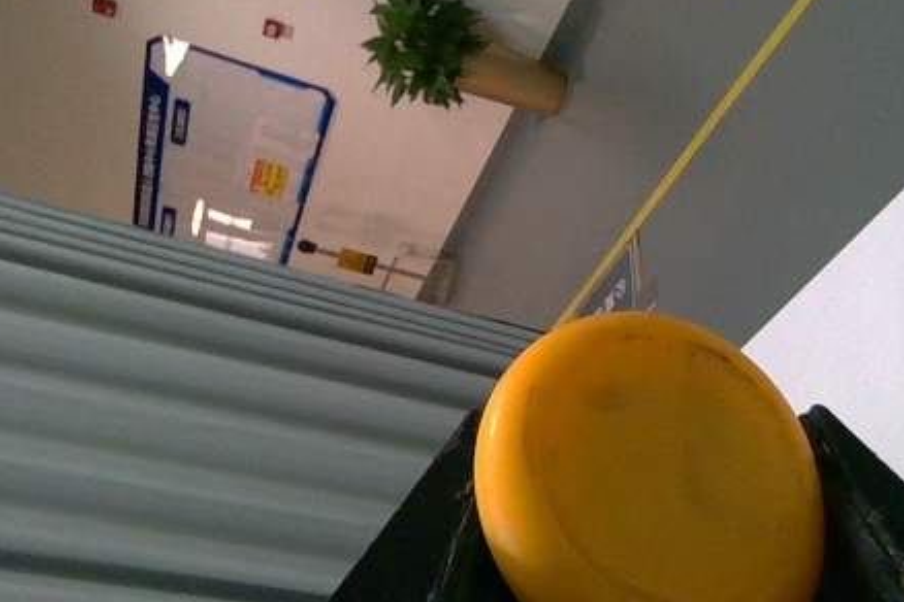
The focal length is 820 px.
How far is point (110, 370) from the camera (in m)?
1.739
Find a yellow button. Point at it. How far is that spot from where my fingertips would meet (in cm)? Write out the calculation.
Where the fingertips would meet: pixel (625, 434), depth ≈ 10.0 cm
Yellow button: pixel (649, 489), depth ≈ 7.7 cm
Forward = object depth − fingertip depth = 7.7 − 10.0 = -2.3 cm
Right of the fingertips ≈ 0.0 cm
Down from the fingertips ≈ 0.0 cm
Distance = √(forward² + right² + down²) = √((-2.3)² + 0.0² + 0.0²) = 2.3 cm
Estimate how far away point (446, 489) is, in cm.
8.1
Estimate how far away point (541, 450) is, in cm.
7.7
